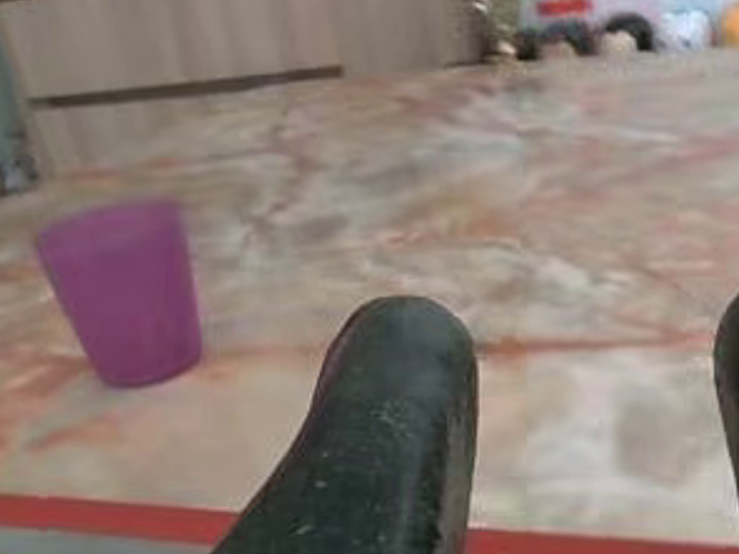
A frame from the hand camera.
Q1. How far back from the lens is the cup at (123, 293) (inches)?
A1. Roughly 20.1 in

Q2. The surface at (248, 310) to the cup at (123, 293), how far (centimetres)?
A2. Roughly 10.8 cm

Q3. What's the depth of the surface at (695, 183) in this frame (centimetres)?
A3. Roughly 66.5 cm

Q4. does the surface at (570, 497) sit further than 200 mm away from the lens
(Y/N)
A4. Y

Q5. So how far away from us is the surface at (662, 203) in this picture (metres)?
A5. Roughly 0.639 m

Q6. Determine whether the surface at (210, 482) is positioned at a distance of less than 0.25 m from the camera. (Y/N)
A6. N

